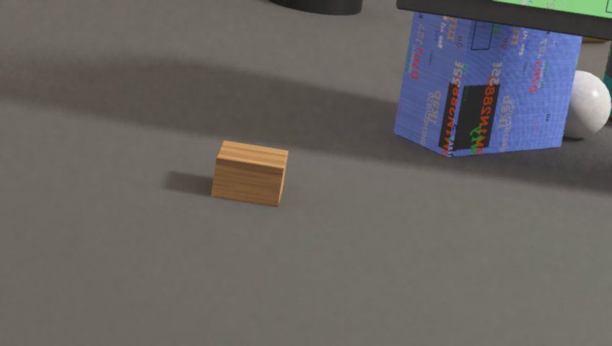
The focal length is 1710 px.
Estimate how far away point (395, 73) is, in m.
1.110
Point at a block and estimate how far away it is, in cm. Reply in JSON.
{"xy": [249, 174], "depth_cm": 80.1}
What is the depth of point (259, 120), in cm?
95.0
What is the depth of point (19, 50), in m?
1.019
